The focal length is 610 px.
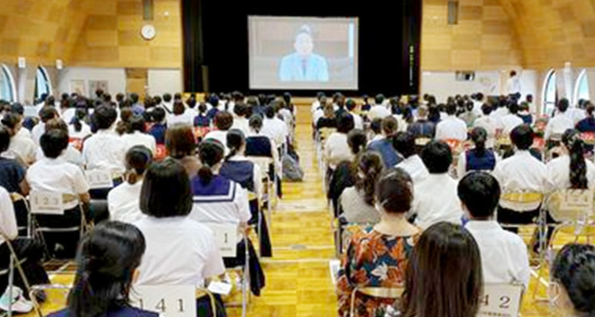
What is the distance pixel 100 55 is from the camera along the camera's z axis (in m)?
18.9

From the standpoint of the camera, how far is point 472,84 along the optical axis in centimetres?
1957

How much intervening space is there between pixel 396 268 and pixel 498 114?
9.12 meters

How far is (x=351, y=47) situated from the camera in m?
19.6

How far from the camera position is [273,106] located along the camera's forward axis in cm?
1007

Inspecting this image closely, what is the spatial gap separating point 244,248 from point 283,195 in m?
4.68

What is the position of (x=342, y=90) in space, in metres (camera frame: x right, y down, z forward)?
(1.47, -2.22, 19.82)

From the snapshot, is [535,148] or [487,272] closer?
[487,272]

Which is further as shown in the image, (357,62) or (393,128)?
(357,62)

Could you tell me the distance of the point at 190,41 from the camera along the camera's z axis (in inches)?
745

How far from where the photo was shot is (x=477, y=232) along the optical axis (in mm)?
2942

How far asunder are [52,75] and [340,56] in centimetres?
887

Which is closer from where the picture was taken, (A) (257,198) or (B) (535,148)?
(A) (257,198)

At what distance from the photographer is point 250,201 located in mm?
5359

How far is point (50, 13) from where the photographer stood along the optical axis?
16002 mm

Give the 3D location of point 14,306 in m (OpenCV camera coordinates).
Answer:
(-2.16, 1.13, 4.64)

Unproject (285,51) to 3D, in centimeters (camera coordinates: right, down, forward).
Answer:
(-38, -343, 1951)

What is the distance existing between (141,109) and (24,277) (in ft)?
22.7

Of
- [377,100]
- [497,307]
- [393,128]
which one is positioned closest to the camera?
[497,307]

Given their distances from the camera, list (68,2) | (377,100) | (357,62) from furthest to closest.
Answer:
(357,62) → (68,2) → (377,100)

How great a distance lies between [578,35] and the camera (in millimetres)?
15491

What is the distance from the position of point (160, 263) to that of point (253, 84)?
17.0m

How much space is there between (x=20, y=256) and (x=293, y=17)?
1587cm
